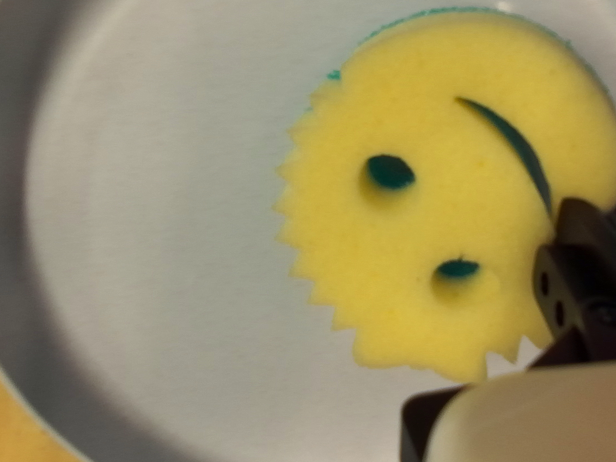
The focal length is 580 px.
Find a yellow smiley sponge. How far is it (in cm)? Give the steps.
Position in the image: (410, 205)
Endpoints: (356, 361), (528, 21)
Apparent span = sqrt((528 - 356)**2 + (361 - 21)**2) = 381 px
Physical span ~ 9.9 cm
Depth = focal length * physical span / apparent span = 580 * 9.9 / 381 = 15.1 cm
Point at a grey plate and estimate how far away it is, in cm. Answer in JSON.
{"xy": [142, 65], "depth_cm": 17.6}
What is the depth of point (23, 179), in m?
0.189
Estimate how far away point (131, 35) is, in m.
0.172
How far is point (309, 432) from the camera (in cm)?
24.3
